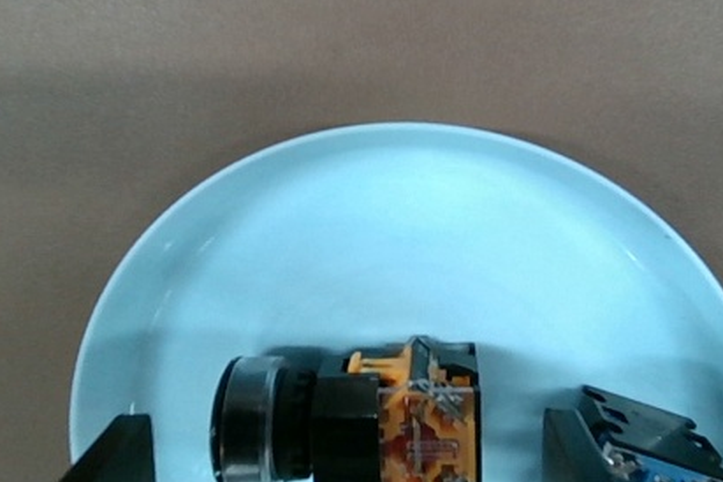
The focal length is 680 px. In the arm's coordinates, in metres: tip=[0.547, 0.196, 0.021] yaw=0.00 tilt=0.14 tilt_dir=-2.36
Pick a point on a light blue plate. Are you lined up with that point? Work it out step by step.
Light blue plate: at (407, 217)
Where the gripper would land: (351, 427)
Gap right in the picture ~ 0.012 m
Gap up in the picture ~ 0.045 m
Picture right, in the arm's axes = (cos(yaw), sin(yaw)) = (cos(0.00), sin(0.00)) = (1.000, 0.000)
Picture up, in the arm's axes = (-sin(yaw), cos(yaw)) = (0.000, 1.000)
Move = gap right * picture right + gap up * picture up = 0.012 * (1.000, 0.000) + 0.045 * (0.000, 1.000) = (0.012, 0.045) m
Target = tip + move = (0.547, 0.196) + (0.012, 0.045) = (0.559, 0.241) m
Length of the move = sqrt(0.012**2 + 0.045**2) = 0.047 m
Lined up (within 0.02 m)? 0.047 >= 0.02, so no
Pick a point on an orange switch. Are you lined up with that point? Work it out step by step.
Orange switch: at (389, 431)
Where the gripper would land: (351, 427)
Gap right in the picture ~ 0.009 m
Gap up in the picture ~ -0.002 m
Picture right, in the arm's axes = (cos(yaw), sin(yaw)) = (cos(0.00), sin(0.00)) = (1.000, 0.000)
Picture up, in the arm's axes = (-sin(yaw), cos(yaw)) = (0.000, 1.000)
Move = gap right * picture right + gap up * picture up = 0.009 * (1.000, 0.000) + (-0.002) * (0.000, 1.000) = (0.009, -0.002) m
Target = tip + move = (0.547, 0.196) + (0.009, -0.002) = (0.556, 0.194) m
Length of the move = sqrt(0.009**2 + (-0.002)**2) = 0.009 m
Lined up (within 0.02 m)? 0.009 < 0.02, so yes
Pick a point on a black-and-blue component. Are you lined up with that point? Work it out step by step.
Black-and-blue component: at (655, 451)
Where the gripper would land: (351, 427)
Gap right in the picture ~ 0.074 m
Gap up in the picture ~ -0.009 m
Picture right, in the arm's axes = (cos(yaw), sin(yaw)) = (cos(0.00), sin(0.00)) = (1.000, 0.000)
Picture up, in the arm's axes = (-sin(yaw), cos(yaw)) = (0.000, 1.000)
Move = gap right * picture right + gap up * picture up = 0.074 * (1.000, 0.000) + (-0.009) * (0.000, 1.000) = (0.074, -0.009) m
Target = tip + move = (0.547, 0.196) + (0.074, -0.009) = (0.621, 0.187) m
Length of the move = sqrt(0.074**2 + (-0.009)**2) = 0.075 m
Lined up (within 0.02 m)? 0.075 >= 0.02, so no
